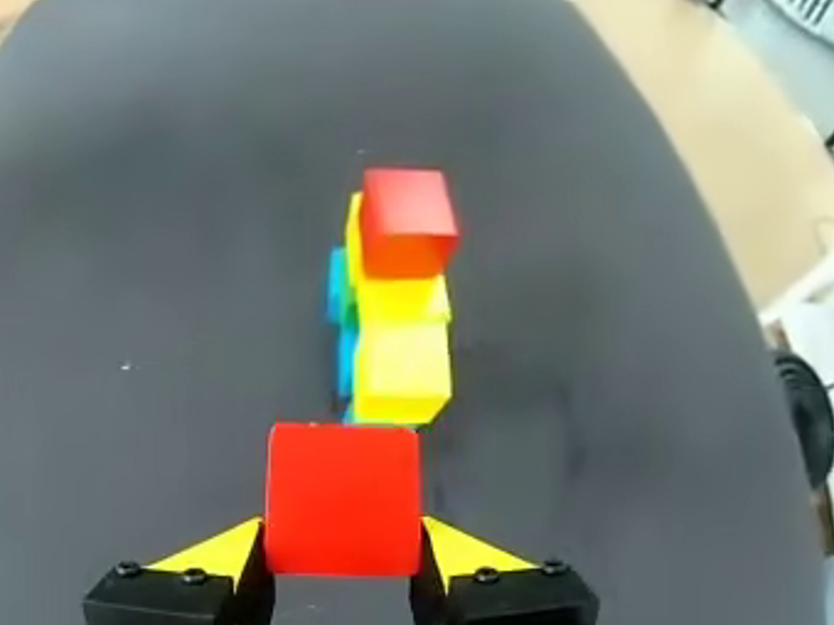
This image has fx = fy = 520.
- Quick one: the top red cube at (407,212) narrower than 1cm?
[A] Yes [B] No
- B
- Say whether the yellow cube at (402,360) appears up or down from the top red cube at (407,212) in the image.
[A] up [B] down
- B
